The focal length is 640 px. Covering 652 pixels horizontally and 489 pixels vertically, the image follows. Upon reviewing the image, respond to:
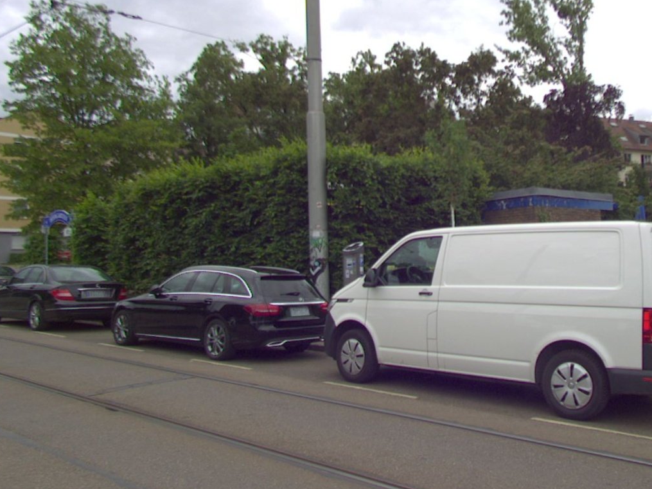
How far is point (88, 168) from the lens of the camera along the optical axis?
28.1 meters

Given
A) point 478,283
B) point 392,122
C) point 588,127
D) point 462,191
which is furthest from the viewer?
point 588,127

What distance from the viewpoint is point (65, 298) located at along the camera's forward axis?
571 inches

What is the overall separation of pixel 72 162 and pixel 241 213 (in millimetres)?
15926

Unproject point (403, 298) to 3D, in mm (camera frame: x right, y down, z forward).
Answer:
(920, 618, 7530)

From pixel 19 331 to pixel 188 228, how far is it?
5.42m

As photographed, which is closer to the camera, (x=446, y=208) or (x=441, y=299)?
(x=441, y=299)

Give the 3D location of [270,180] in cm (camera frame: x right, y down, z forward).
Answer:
(-127, -147, 1546)

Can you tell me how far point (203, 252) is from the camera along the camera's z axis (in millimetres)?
17544

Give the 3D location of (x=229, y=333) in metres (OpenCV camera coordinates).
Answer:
(-1.42, 1.31, 10.09)

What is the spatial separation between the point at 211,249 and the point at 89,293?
11.2 ft

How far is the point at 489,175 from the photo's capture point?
1665cm

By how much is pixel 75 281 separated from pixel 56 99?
17.0 meters

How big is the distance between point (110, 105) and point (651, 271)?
97.4 ft

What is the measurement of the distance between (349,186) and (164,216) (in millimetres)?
6997

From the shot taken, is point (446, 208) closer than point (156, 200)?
Yes

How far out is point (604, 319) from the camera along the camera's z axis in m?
5.71

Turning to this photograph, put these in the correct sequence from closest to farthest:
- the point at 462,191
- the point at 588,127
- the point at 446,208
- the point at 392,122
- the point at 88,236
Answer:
the point at 462,191
the point at 446,208
the point at 88,236
the point at 392,122
the point at 588,127

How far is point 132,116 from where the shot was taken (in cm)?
2835

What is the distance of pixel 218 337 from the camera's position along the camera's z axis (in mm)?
10239

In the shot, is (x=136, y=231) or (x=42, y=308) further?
(x=136, y=231)

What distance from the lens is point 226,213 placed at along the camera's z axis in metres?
16.7

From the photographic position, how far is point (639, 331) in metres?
5.47
